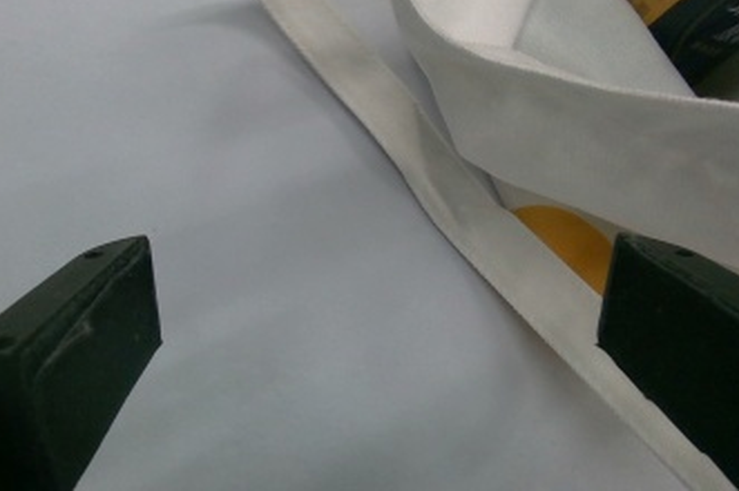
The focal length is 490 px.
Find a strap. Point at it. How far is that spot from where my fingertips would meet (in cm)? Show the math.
Where the fingertips would meet: at (374, 251), depth ≈ 11.2 cm
Strap: at (485, 233), depth ≈ 18.5 cm
Forward = object depth - fingertip depth = 18.5 - 11.2 = 7.3 cm
Right of the fingertips ≈ 5.0 cm
Down from the fingertips ≈ -0.2 cm
Straight-line distance = √(forward² + right² + down²) = √(7.3² + 5.0² + (-0.2)²) = 8.9 cm
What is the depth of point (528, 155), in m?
0.14
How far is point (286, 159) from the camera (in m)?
0.19
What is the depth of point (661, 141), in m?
0.09
